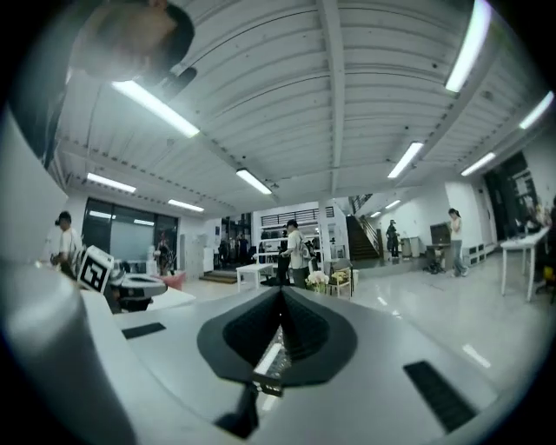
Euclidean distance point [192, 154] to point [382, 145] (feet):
12
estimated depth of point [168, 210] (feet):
13
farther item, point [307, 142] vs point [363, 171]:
point [363, 171]
